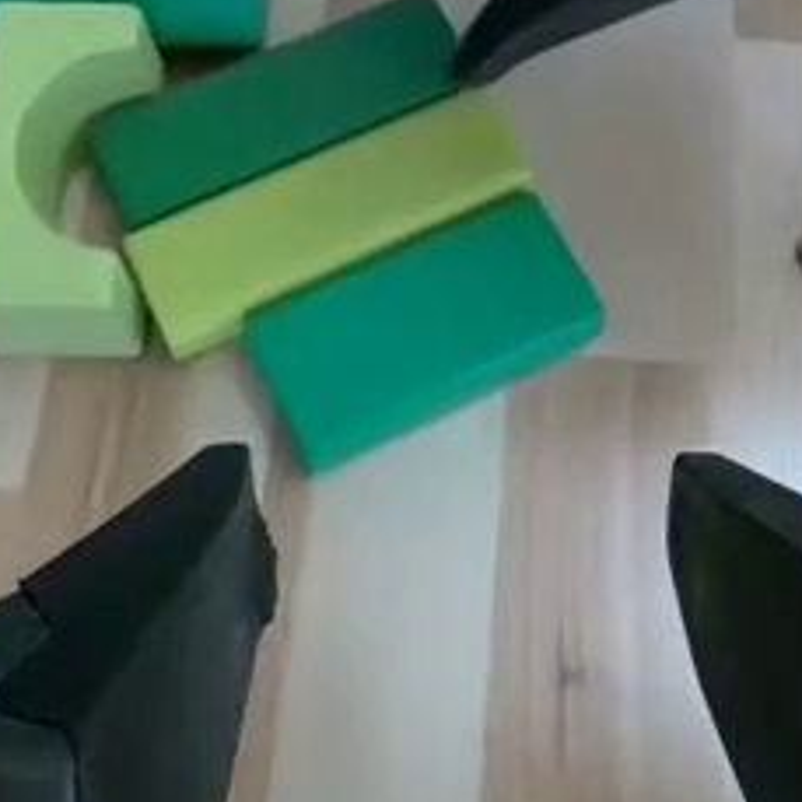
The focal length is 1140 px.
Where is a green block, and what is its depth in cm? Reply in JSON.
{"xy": [467, 309], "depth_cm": 20.6}
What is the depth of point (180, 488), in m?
0.09
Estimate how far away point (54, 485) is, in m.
0.21
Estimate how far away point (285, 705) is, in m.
0.20
